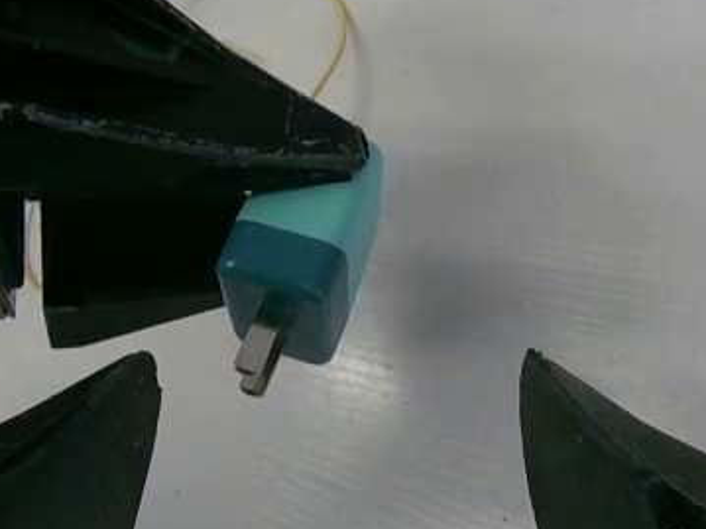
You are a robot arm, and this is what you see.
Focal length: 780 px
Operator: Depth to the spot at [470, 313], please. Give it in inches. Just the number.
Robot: 12.3
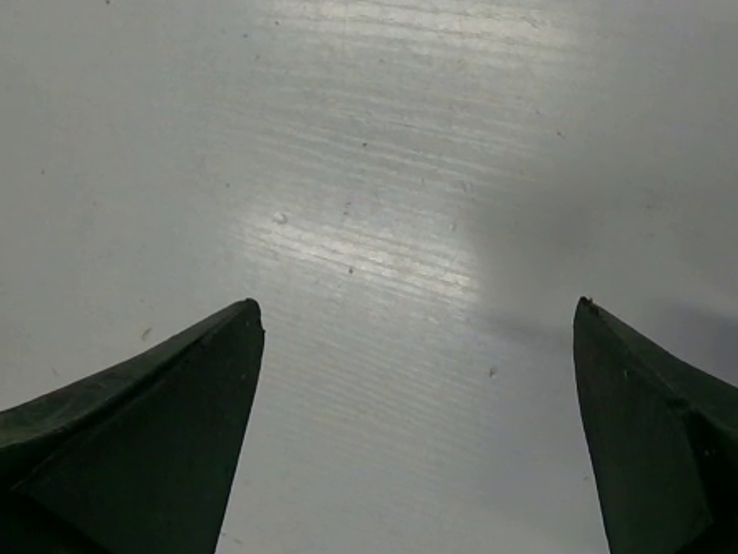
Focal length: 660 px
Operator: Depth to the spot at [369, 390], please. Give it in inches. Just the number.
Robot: 9.4
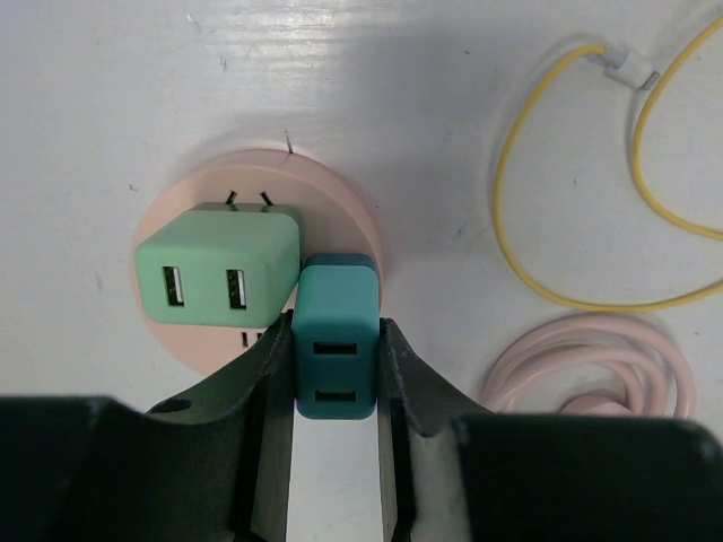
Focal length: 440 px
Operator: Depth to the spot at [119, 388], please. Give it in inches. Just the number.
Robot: 8.9
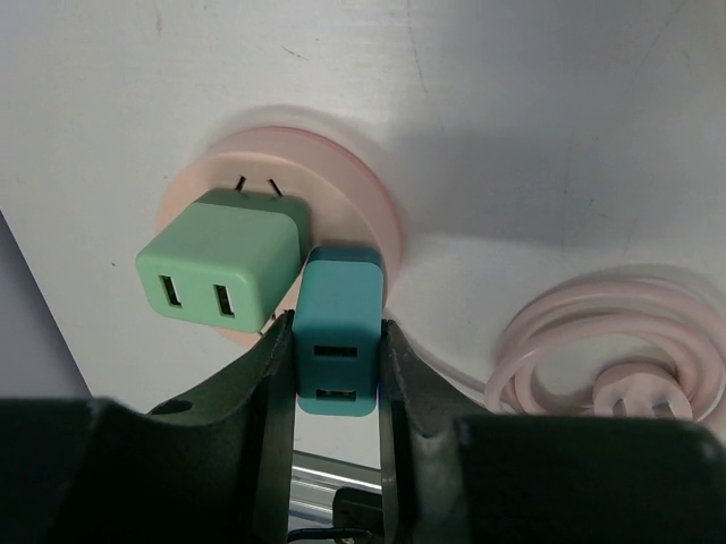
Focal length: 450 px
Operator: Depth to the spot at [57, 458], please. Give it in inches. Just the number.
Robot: 1.3
